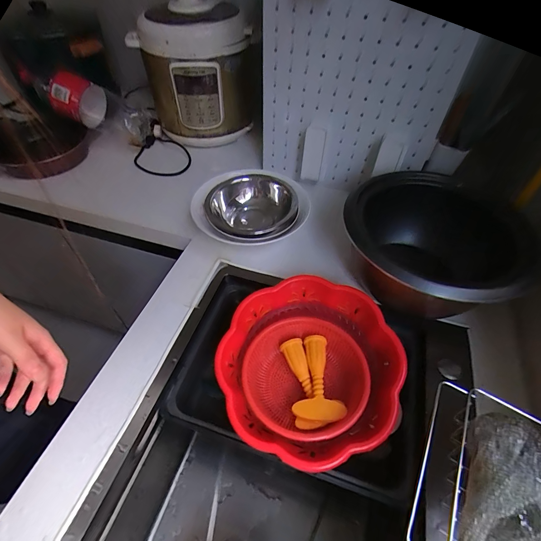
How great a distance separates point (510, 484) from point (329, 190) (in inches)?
24.51

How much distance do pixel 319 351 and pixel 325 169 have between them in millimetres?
443

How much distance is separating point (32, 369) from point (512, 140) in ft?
2.63

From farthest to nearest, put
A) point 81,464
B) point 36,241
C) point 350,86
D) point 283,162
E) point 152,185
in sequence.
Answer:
point 36,241 > point 152,185 > point 283,162 > point 350,86 > point 81,464

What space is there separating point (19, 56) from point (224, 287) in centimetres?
76.3

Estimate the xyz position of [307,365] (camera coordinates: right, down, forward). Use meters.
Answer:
(0.056, 0.141, 0.461)

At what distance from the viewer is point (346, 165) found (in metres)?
0.70

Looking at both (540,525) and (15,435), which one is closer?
(540,525)

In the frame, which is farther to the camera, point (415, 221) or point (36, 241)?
point (36, 241)

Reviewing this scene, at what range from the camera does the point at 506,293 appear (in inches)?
15.08

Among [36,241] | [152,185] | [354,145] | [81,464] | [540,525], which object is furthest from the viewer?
[36,241]

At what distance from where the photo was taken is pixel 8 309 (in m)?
0.32

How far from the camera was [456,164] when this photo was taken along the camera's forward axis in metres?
0.64

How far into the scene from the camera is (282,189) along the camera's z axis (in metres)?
0.61

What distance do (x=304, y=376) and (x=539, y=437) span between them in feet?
0.86

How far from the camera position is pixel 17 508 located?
35.3 cm

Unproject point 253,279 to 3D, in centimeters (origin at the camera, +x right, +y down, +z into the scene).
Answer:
(-3.1, 1.6, 57.7)

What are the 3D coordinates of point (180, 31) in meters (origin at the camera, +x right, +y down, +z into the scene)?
(-0.181, -0.484, 0.630)

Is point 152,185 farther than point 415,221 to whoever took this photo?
Yes

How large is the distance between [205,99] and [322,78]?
0.948ft

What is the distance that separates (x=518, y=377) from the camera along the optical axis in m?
0.52

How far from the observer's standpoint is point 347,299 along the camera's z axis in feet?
1.56

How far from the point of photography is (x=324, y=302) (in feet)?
1.64
